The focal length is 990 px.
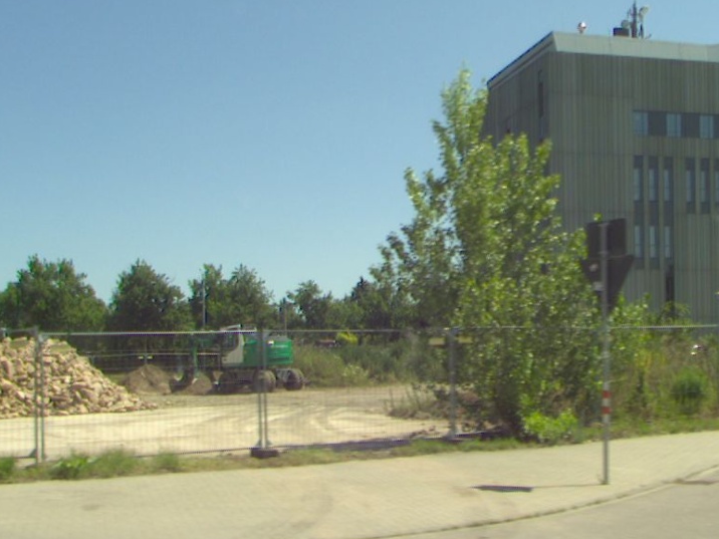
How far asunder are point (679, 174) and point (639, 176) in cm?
332

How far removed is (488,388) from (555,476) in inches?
183

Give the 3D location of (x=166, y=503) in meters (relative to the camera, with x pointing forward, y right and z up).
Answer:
(11.27, -2.25, -2.62)

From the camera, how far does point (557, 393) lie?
19.1 m

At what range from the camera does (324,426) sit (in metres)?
23.2

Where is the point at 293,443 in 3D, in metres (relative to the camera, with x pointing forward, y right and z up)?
(18.99, -1.28, -3.25)

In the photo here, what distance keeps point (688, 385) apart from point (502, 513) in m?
11.8

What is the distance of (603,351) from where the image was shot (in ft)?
64.9

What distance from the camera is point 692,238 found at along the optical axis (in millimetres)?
78105

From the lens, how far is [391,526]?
9.56 metres

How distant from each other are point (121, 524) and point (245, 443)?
9.17 m

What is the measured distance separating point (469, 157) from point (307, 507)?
366 inches

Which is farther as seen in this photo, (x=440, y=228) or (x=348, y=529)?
(x=440, y=228)

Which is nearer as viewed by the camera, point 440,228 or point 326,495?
point 326,495

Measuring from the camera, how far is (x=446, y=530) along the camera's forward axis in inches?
370

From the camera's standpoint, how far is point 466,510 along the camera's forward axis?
1055 centimetres

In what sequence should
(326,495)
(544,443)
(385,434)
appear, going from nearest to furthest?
(326,495), (544,443), (385,434)

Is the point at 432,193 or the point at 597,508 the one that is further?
the point at 432,193

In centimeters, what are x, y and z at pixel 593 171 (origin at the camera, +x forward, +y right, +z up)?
(7646, 1789, 712)

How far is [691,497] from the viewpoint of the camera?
37.4ft

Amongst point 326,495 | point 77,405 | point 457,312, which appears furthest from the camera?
point 77,405

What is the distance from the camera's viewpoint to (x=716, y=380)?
2339 centimetres

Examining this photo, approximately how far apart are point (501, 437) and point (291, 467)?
541cm
